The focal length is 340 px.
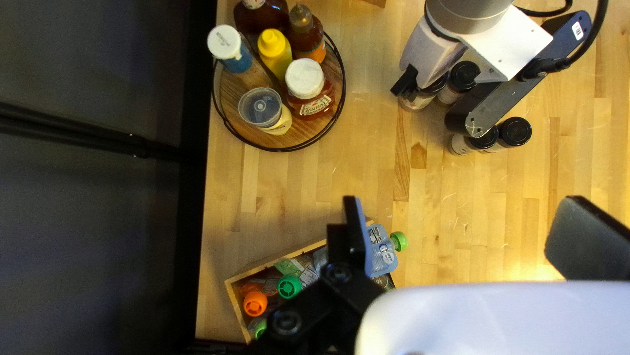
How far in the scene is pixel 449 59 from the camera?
382mm

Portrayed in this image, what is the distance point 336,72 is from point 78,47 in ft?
1.406

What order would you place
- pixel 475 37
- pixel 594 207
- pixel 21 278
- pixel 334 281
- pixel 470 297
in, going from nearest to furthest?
pixel 470 297 → pixel 334 281 → pixel 594 207 → pixel 475 37 → pixel 21 278

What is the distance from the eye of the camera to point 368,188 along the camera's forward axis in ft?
2.083

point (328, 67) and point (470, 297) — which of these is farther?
point (328, 67)

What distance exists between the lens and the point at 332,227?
13.7 centimetres

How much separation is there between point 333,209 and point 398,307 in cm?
56.4

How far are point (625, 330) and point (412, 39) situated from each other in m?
0.381

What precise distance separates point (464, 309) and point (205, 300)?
2.155 feet

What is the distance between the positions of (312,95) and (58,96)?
393 mm

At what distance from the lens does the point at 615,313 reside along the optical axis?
7.3 cm

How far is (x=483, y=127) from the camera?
17.67 inches

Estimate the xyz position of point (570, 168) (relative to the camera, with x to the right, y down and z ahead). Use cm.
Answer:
(45.1, -2.8, 60.4)

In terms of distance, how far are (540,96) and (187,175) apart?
31.11 inches

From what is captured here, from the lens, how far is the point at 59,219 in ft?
1.726

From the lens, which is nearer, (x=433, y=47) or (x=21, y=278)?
(x=433, y=47)

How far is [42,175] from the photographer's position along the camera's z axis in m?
0.499

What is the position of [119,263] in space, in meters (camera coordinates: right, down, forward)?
(-0.372, 0.151, 0.661)

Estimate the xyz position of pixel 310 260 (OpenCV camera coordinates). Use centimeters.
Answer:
(-0.5, 12.8, 57.7)

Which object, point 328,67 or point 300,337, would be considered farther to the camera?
point 328,67

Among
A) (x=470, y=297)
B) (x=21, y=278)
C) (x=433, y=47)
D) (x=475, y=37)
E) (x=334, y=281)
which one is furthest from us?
(x=21, y=278)

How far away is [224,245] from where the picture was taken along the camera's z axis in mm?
656

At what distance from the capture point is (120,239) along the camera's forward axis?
66.0 cm
